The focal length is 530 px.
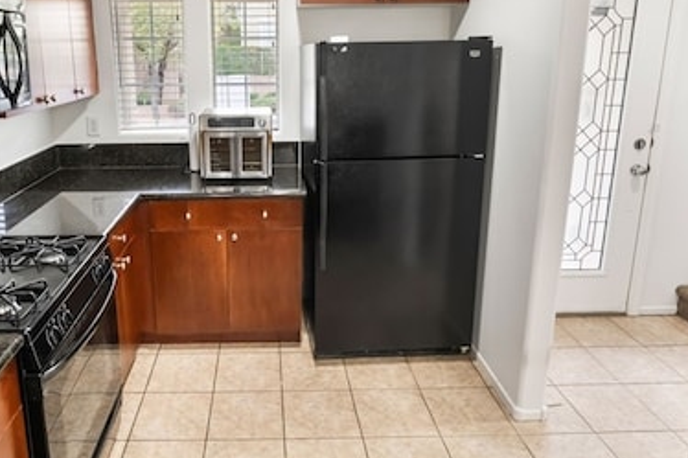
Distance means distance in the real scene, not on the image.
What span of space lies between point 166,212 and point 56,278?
1094 millimetres

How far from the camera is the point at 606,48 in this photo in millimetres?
3088

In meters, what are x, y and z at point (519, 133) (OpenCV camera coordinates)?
(0.76, -0.43, 2.44)

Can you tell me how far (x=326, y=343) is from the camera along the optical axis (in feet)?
9.53

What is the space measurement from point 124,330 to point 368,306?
4.08 feet

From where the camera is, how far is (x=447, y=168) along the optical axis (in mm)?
2697

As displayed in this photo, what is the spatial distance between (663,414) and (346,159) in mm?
1840

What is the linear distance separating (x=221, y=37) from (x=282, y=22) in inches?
15.1

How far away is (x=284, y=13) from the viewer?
304 cm

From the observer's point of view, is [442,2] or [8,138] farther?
[442,2]

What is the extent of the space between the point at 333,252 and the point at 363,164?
19.0 inches

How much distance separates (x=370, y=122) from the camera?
8.36 feet

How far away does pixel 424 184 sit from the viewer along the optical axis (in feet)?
8.85

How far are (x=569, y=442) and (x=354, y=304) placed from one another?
1076mm

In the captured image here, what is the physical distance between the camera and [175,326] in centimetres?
289

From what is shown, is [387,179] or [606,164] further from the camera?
[606,164]

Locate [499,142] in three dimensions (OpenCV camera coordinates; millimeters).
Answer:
(726, -427, 2645)

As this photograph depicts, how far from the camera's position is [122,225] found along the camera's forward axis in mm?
2347

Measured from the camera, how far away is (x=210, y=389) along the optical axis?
8.63 feet

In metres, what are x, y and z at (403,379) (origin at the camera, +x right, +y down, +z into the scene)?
(0.28, 0.75, 2.85)

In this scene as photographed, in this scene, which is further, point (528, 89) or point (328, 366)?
point (328, 366)
